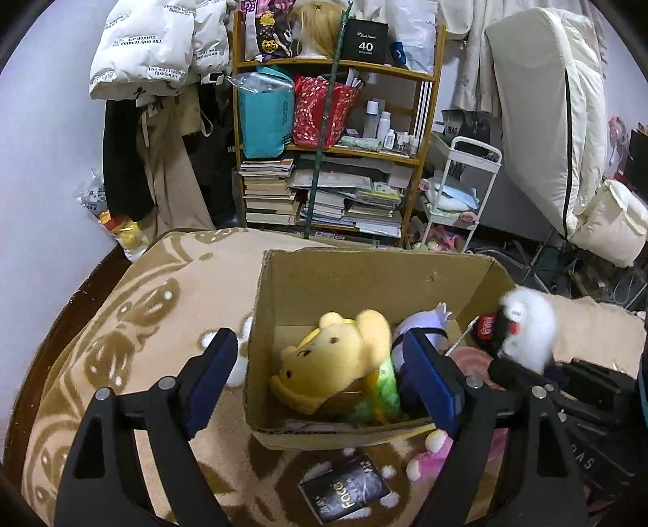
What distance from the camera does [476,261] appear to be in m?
0.231

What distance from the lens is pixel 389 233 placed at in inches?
39.41

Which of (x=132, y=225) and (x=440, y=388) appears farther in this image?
(x=132, y=225)

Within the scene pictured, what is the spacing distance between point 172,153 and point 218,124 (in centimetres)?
24.3

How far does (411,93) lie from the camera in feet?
2.739

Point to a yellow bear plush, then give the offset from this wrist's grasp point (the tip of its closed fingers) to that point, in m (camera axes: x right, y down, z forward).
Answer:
(335, 365), offset (0.012, 0.040, 0.045)

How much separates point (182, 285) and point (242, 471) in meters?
0.254

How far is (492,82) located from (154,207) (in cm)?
144.4

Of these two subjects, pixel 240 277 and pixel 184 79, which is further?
pixel 184 79

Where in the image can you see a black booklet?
(344, 490)

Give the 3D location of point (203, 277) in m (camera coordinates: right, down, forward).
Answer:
(-0.167, 0.019, 0.329)

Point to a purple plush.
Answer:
[421, 324]

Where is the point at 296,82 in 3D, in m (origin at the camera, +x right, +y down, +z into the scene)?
(-0.082, -0.610, 0.677)

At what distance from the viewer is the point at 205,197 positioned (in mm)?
976

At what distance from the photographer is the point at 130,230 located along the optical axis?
771 mm

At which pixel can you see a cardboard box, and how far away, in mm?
[364, 276], 231 mm

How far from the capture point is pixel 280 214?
99.5cm

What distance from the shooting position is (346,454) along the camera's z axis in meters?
0.177

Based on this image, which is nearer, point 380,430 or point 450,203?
point 380,430

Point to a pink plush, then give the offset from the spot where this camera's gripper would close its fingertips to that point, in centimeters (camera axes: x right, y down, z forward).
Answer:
[429, 458], offset (9.1, 12.8, 1.7)

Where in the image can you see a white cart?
[457,194]

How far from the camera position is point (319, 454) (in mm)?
176

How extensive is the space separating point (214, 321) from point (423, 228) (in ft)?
3.191
